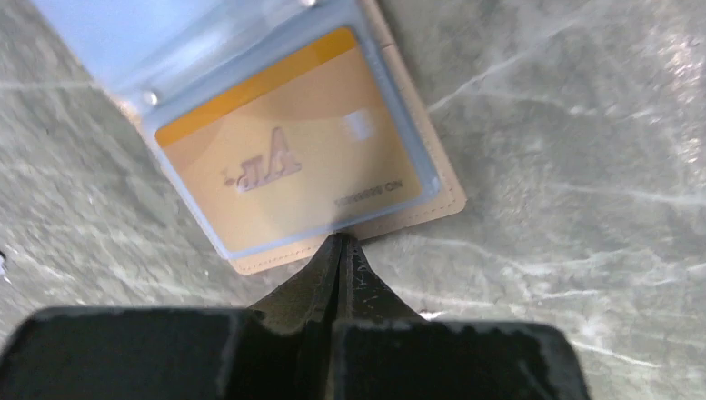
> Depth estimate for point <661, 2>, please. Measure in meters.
0.091 meters.
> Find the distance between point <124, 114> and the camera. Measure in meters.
It's about 0.150 meters away.
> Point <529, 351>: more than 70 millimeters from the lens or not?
no
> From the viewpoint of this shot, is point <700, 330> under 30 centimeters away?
yes
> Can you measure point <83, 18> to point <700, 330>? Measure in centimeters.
About 23.5 centimeters apart.
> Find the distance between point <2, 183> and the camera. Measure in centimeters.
It's 19.9 centimeters away.
